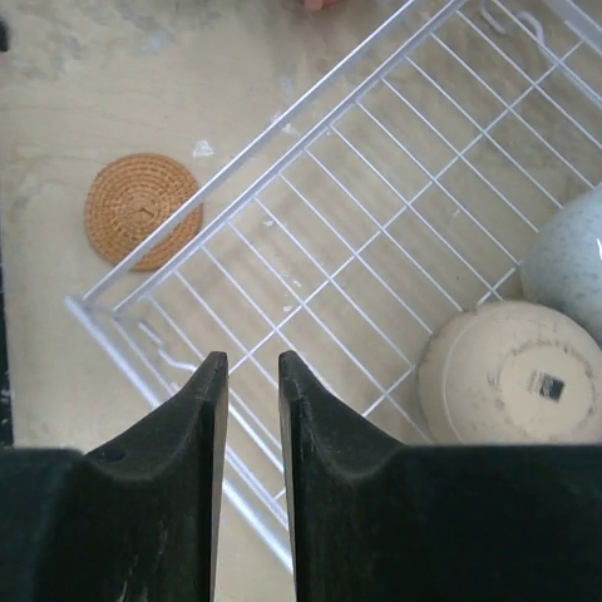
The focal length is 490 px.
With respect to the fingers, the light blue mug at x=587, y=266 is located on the right.
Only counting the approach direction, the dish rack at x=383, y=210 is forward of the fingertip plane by 228 millimetres.
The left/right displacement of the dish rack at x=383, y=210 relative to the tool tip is 103 millimetres to the right.
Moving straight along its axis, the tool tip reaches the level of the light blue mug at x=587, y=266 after 105 millimetres.
